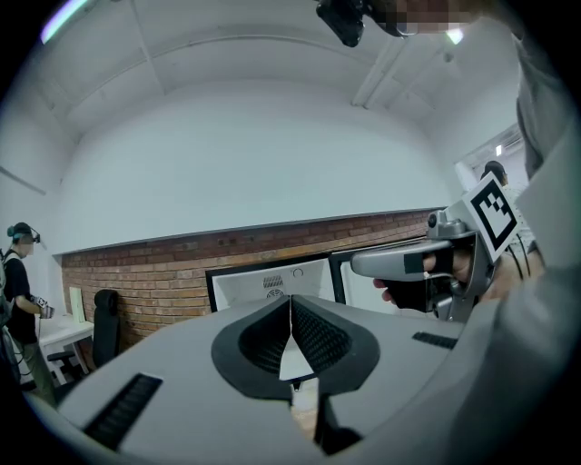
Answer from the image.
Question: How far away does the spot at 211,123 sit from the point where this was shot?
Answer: 79 cm.

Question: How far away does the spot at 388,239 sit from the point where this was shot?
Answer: 107 cm.

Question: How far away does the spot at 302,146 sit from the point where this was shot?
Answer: 90 cm.

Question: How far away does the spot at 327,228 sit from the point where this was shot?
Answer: 95 cm.

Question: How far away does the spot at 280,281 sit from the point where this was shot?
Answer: 60 cm.

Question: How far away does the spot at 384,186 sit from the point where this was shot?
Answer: 103 cm.

